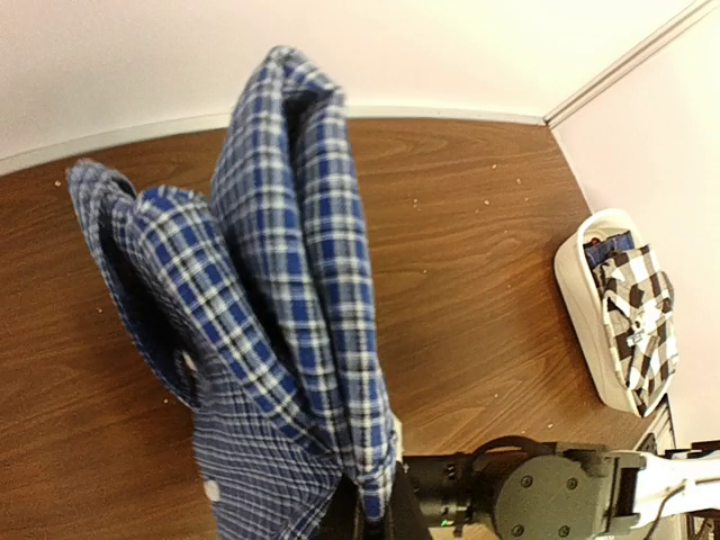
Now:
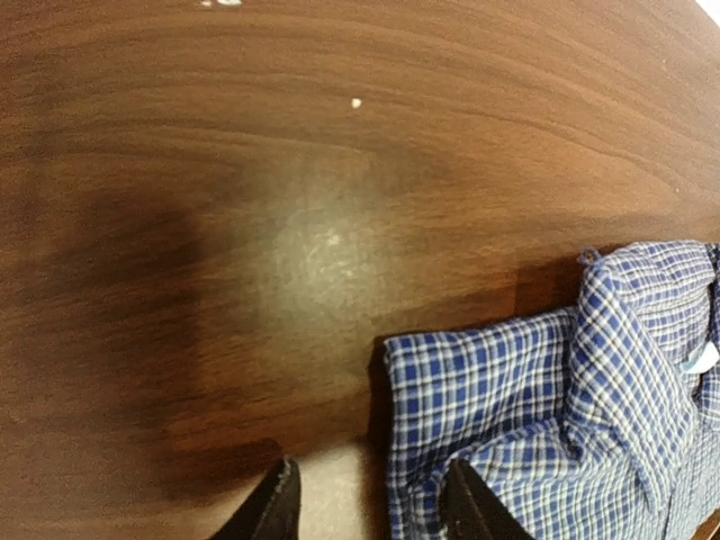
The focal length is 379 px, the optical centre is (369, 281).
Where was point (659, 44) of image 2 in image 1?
[413, 190]
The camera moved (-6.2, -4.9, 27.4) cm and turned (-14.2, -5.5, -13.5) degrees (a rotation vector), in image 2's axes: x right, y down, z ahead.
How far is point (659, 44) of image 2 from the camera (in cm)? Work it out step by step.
Same point in image 1: (413, 190)
Lens distortion: too large to triangulate
Depth by eye ≈ 18.1 cm
